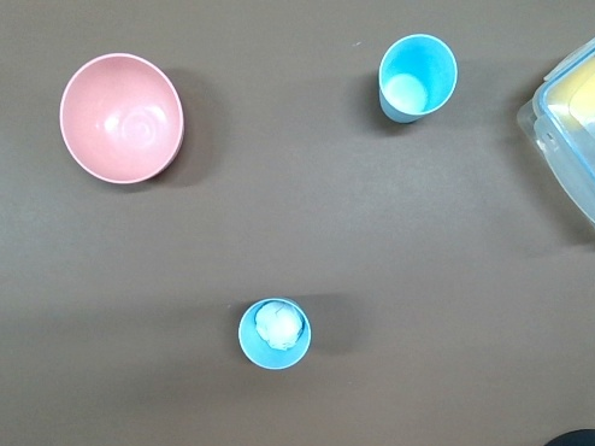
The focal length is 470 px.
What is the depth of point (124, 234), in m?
0.565
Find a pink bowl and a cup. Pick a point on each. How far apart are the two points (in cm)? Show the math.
Pink bowl: pixel (122, 123), depth ≈ 53.9 cm
Cup: pixel (280, 316), depth ≈ 56.1 cm
Gap in the image plane ≈ 29.0 cm
Depth gap = 56.1 - 53.9 = 2.2 cm
Straight-line distance = √(gap in the image plane² + depth gap²) = √(29.0² + 2.2²) = 29.1 cm
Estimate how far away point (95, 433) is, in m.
0.600
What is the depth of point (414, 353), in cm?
57.4
